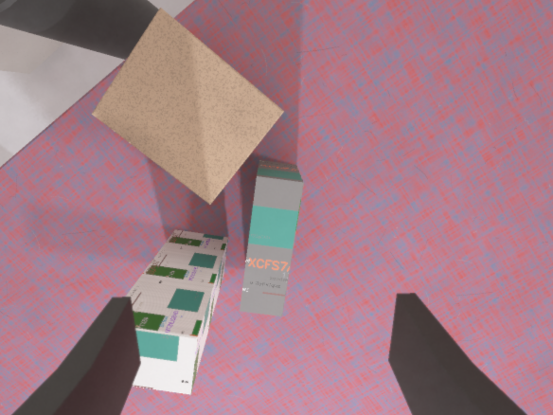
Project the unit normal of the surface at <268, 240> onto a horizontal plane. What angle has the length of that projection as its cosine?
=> 90°
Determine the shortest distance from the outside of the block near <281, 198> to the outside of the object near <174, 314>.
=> 1.8 cm
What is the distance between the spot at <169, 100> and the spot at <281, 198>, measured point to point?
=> 9.1 cm
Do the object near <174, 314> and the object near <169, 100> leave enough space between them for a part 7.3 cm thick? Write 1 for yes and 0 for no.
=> 0
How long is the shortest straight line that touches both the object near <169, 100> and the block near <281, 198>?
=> 1.2 cm
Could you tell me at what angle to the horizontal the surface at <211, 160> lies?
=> 0°
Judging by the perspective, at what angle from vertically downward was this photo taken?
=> 15°
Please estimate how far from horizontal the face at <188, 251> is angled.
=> 90°
